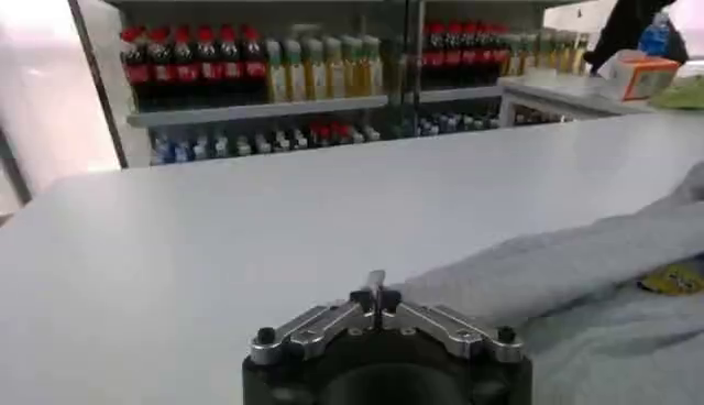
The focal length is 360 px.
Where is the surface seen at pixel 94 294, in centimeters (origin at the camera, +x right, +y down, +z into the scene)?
(-20.9, 7.0, 29.0)

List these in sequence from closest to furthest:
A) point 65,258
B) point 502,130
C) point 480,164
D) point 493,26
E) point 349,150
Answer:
point 65,258, point 480,164, point 349,150, point 502,130, point 493,26

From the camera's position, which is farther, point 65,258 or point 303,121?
point 303,121

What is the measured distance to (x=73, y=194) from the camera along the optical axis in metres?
0.46

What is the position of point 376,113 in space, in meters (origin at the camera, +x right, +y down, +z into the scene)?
(0.098, -0.388, 1.514)

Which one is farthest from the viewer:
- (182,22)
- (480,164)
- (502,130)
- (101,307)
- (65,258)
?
(182,22)

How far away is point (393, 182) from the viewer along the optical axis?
1.580ft

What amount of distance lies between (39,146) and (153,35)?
945mm

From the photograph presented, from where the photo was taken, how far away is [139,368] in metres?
0.23

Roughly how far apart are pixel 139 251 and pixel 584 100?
1.13 meters

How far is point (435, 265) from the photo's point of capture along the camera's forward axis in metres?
0.32

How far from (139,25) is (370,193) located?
1.36 metres

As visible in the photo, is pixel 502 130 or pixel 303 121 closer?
pixel 502 130

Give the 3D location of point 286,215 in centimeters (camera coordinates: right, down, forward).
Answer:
(-7.4, 0.9, 40.4)

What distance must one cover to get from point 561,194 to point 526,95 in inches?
36.77

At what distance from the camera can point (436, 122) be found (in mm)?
1588

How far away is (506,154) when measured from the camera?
1.881ft

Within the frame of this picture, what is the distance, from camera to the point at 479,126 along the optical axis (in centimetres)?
155.4

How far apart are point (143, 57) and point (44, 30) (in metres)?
0.72

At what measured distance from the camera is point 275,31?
58.01 inches

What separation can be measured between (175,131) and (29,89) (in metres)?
0.71

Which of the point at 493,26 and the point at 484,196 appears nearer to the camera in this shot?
the point at 484,196

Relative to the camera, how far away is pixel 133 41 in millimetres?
1096
